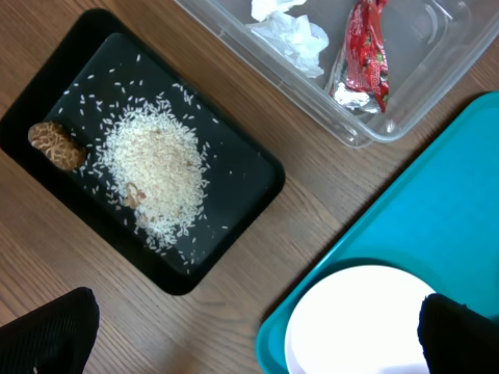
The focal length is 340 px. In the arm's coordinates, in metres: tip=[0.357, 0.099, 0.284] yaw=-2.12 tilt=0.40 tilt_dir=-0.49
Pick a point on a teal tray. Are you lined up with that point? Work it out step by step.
Teal tray: pixel (491, 192)
Spot straight below the gripper: (265, 203)
Error right in the image ≈ 0.249 m
Error up in the image ≈ 0.014 m
Image right, in the arm's axes = (cos(yaw), sin(yaw)) = (cos(-2.12), sin(-2.12)) = (-0.522, -0.853)
Image up, in the arm's axes = (-sin(yaw), cos(yaw)) = (0.853, -0.522)
Move = error right · image right + error up · image up = 0.249 · (-0.522, -0.853) + 0.014 · (0.853, -0.522) = (-0.118, -0.220) m
New position = tip + move = (0.357, 0.099) + (-0.118, -0.220) = (0.239, -0.121) m
Length of the move = √((-0.118)² + (-0.220)²) = 0.250 m
Lined up (within 0.02 m)? 0.250 ≥ 0.02, so no
